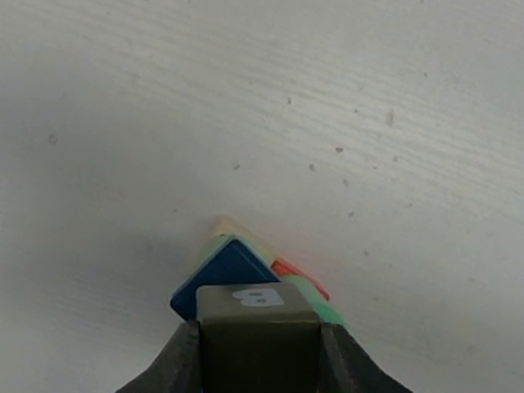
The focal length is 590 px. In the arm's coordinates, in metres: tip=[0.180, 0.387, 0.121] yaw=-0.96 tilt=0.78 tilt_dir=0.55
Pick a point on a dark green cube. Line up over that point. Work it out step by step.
Dark green cube: at (257, 327)
Going straight down, the gripper lands at: (266, 325)
Error right in the picture ≈ -0.002 m
Error up in the picture ≈ 0.002 m
Picture right, in the arm's axes = (cos(yaw), sin(yaw)) = (cos(-0.96), sin(-0.96)) = (0.574, -0.819)
Picture up, in the arm's axes = (-sin(yaw), cos(yaw)) = (0.819, 0.574)
Move = error right × picture right + error up × picture up = -0.002 × (0.574, -0.819) + 0.002 × (0.819, 0.574) = (0.000, 0.003) m
Goal = tip + move = (0.180, 0.387) + (0.000, 0.003) = (0.180, 0.390) m
Distance to move = √(0.000² + 0.003²) = 0.003 m
Lined up before the move (within 0.02 m)? 0.003 < 0.02, so yes
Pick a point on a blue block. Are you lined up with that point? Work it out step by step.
Blue block: at (235, 263)
Going straight down, the gripper lands at: (266, 325)
Error right in the picture ≈ -0.007 m
Error up in the picture ≈ 0.012 m
Picture right, in the arm's axes = (cos(yaw), sin(yaw)) = (cos(-0.96), sin(-0.96)) = (0.574, -0.819)
Picture up, in the arm's axes = (-sin(yaw), cos(yaw)) = (0.819, 0.574)
Move = error right × picture right + error up × picture up = -0.007 × (0.574, -0.819) + 0.012 × (0.819, 0.574) = (0.006, 0.013) m
Goal = tip + move = (0.180, 0.387) + (0.006, 0.013) = (0.186, 0.400) m
Distance to move = √(0.006² + 0.013²) = 0.014 m
Lined up (within 0.02 m)? 0.014 < 0.02, so yes
